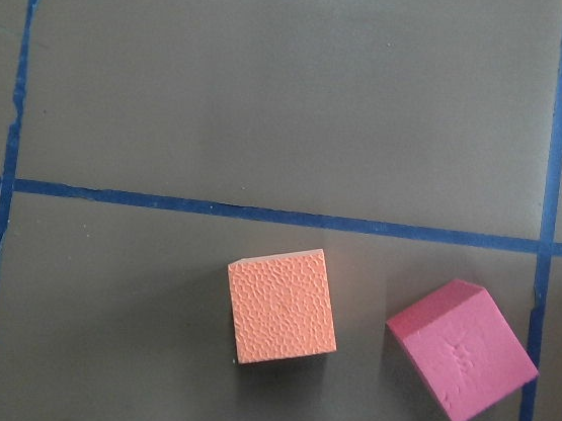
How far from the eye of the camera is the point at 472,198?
335 millimetres

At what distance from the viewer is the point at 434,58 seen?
34.0 cm

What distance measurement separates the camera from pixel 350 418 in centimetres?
33.6

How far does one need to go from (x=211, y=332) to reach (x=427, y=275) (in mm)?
163

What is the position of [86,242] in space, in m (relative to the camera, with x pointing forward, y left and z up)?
(0.352, 0.144, -0.024)

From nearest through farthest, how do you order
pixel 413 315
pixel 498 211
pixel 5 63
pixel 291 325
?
1. pixel 291 325
2. pixel 413 315
3. pixel 498 211
4. pixel 5 63

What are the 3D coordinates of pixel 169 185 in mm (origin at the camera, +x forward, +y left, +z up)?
(350, 82, 18)

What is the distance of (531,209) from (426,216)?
7.5cm

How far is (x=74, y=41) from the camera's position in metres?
0.36

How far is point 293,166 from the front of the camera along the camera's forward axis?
34.4 centimetres

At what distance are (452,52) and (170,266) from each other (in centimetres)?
26.0

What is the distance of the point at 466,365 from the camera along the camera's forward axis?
0.28 meters

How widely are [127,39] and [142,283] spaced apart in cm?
18.2

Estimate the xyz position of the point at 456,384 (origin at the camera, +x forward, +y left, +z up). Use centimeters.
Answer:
(27.5, -10.5, -10.4)

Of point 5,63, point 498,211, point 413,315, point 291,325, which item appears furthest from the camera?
point 5,63

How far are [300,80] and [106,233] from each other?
18.2cm

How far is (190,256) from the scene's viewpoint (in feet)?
1.14

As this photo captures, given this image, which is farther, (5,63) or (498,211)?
(5,63)

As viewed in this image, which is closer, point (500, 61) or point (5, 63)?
point (500, 61)

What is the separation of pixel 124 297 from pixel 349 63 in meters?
0.24

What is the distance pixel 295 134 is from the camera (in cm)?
34.5

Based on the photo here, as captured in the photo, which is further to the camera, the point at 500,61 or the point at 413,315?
the point at 500,61

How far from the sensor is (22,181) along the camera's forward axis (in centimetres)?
35.7
